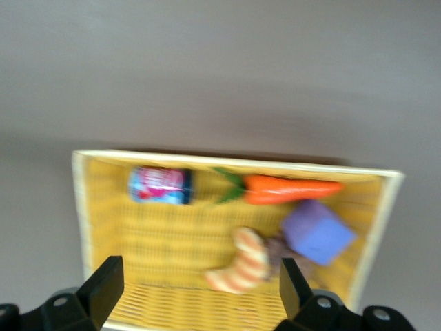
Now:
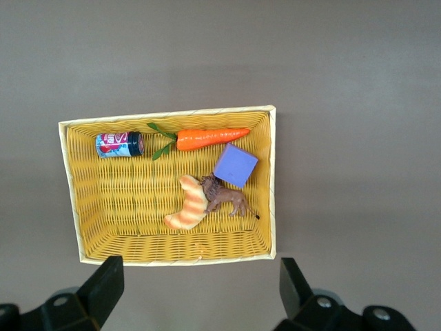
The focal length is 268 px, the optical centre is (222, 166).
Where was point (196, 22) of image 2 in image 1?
[305, 16]
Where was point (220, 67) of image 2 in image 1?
[321, 92]
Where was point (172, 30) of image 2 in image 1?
[265, 23]
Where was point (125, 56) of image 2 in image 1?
[185, 50]
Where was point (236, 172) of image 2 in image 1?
[321, 247]
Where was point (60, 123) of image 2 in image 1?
[77, 153]
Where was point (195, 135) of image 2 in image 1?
[271, 186]
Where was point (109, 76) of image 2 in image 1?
[155, 77]
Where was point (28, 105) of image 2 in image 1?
[21, 103]
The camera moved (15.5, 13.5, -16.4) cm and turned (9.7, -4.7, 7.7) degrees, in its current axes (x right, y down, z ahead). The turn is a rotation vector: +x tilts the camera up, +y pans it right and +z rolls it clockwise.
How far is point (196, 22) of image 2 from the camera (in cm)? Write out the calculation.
In image 1: (305, 16)
Lens distortion: small
Without the rotation = (305, 16) rotated by (-9.7, 4.7, -7.7) degrees = (305, 58)
Shift in x = 305 - 196 = 109 px
Pixels from centre = 305 - 222 = 83 px
Depth = (focal length · move right - pixels from centre · move ahead) / shift = (268 · 15.5 - 83 · (-16.4)) / 109 = (4154 - (-1361.2)) / 109 = 5515.2 / 109 = 50.6 cm
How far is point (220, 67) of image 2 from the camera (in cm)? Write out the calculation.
In image 1: (321, 92)
Lens distortion: small
Without the rotation = (321, 92) rotated by (-9.7, 4.7, -7.7) degrees = (335, 124)
Shift in x = 335 - 220 = 115 px
Pixels from centre = 335 - 222 = 113 px
Depth = (focal length · move right - pixels from centre · move ahead) / shift = (268 · 15.5 - 113 · (-16.4)) / 115 = (4154 - (-1853.2)) / 115 = 6007.2 / 115 = 52.2 cm
